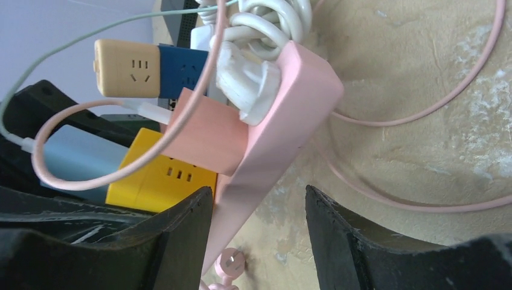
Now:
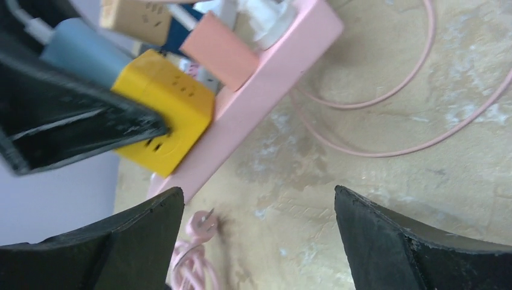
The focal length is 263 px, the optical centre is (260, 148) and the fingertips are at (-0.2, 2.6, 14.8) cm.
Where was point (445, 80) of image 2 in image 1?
[467, 120]
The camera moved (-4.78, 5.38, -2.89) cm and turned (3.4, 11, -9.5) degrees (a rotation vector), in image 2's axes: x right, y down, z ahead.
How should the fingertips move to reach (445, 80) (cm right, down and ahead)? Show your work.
Match in image 1: (467, 120)
Lens distortion: small
Corrected for the turn = (467, 120) rotated by (-3.4, -11, 9.5) degrees = (396, 165)
Parallax in y = 165 - 80 = 85 px
Pixels from centre = 165 - 148 = 17 px
Depth = (focal length * move down - pixels from centre * move ahead) / parallax = (263 * 5.38 - 17 * (-2.89)) / 85 = (1414.94 - (-49.13)) / 85 = 1464.07 / 85 = 17.2 cm
Right of the camera ≈ 12.3 cm
Down from the camera ≈ -4.5 cm
Offset = (right, down, depth) - fingertips = (12.3, -4.5, 17.2) - (-0.2, 2.6, 14.8) = (12.5, -7.1, 2.4) cm
If I closed now, would that point be between the fingertips? no
